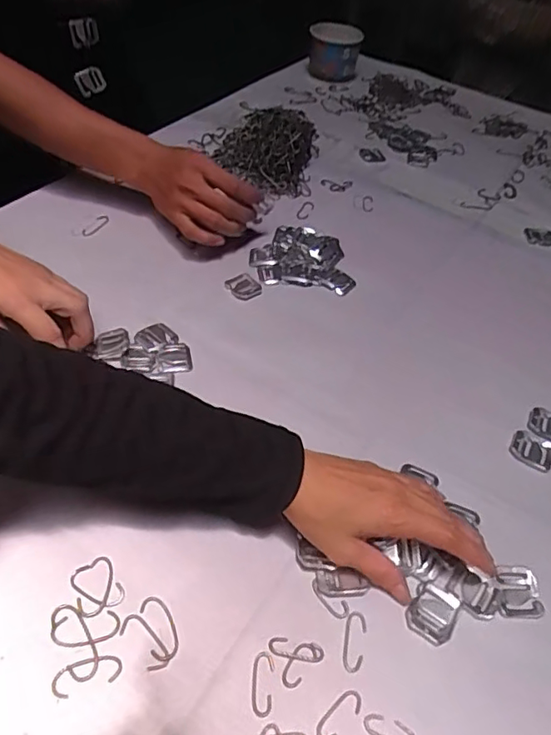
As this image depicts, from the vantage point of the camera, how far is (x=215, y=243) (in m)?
0.584

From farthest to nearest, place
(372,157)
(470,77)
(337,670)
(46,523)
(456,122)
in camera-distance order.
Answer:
(470,77) > (456,122) > (372,157) > (46,523) > (337,670)

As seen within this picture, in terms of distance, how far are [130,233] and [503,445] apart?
458 mm

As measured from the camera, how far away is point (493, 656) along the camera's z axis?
360mm

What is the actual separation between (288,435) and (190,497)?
0.259 feet

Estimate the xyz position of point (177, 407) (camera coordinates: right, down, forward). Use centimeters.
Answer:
(-6.1, 2.5, 34.2)

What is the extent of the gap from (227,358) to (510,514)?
0.901ft

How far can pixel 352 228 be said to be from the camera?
673mm

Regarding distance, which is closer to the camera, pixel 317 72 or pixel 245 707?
pixel 245 707

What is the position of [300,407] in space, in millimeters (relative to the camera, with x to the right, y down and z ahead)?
(22, 36, 487)

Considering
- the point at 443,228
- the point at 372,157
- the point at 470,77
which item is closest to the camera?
the point at 443,228

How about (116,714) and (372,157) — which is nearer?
(116,714)

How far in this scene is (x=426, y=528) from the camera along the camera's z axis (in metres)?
0.357

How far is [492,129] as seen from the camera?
914mm

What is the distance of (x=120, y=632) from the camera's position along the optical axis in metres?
0.347

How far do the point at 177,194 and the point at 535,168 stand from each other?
0.563 m

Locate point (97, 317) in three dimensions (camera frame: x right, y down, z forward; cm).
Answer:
(-17.0, -4.7, 52.6)

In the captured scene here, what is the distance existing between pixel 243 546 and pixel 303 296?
0.283 metres

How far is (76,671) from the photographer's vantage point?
0.330 m

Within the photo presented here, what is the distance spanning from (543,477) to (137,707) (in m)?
0.349

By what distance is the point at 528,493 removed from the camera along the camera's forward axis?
445mm

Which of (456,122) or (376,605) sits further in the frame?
(456,122)

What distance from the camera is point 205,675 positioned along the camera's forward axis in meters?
0.335
